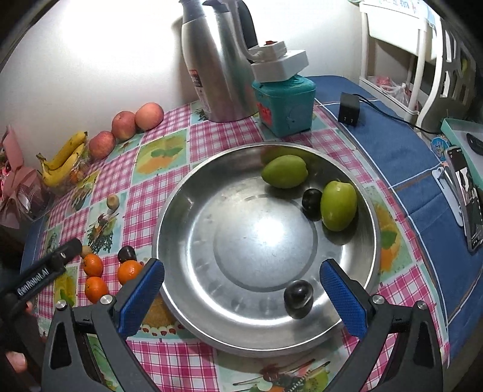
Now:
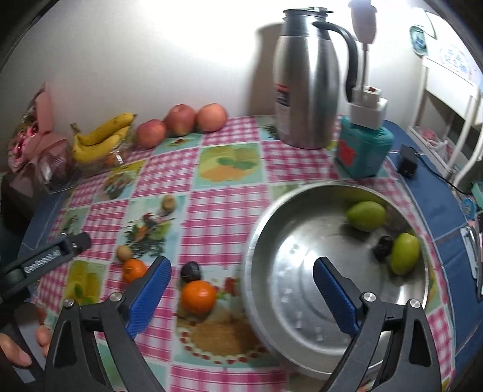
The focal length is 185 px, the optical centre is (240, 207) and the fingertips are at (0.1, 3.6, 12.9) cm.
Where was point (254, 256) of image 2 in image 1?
[164, 231]
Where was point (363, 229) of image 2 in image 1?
[286, 186]
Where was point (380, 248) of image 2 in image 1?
[306, 204]
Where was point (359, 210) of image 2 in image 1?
[272, 167]
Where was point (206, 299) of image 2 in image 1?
[133, 276]
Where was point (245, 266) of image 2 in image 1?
[156, 242]
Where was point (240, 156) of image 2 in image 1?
[169, 145]
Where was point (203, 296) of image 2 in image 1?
[130, 273]
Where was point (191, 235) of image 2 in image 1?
[129, 224]
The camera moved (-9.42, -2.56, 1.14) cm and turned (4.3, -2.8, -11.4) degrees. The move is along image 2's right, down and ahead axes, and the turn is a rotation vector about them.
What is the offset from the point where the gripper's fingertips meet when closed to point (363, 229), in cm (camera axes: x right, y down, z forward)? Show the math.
In image 1: (286, 186)
Lens distortion: too large to triangulate
Estimated depth ≈ 19.6 cm
Right of the camera ≈ 15.5 cm
Down from the camera ≈ 2.8 cm
Offset = (right, down, depth) - fingertips = (15.5, 2.8, 19.6) - (0.1, 3.6, 12.9) = (15.4, -0.8, 6.7) cm
Between the fingers? no
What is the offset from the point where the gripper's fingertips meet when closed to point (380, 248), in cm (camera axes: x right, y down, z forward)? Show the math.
In image 1: (306, 204)
Lens distortion: too large to triangulate
Estimated depth ≈ 17.6 cm
Right of the camera ≈ 17.2 cm
Down from the camera ≈ 5.1 cm
Offset = (right, down, depth) - fingertips = (17.2, 5.1, 17.6) - (0.1, 3.6, 12.9) = (17.1, 1.5, 4.7) cm
Between the fingers? no
